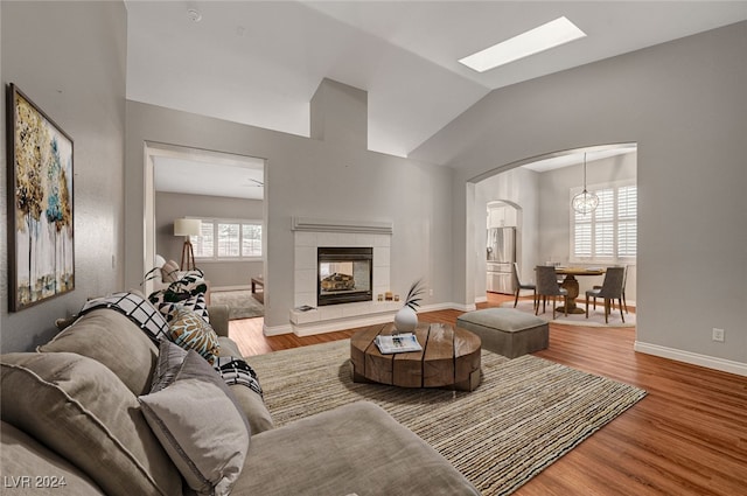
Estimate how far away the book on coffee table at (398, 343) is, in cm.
266.6
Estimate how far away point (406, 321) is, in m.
2.910
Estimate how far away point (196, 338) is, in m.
1.827
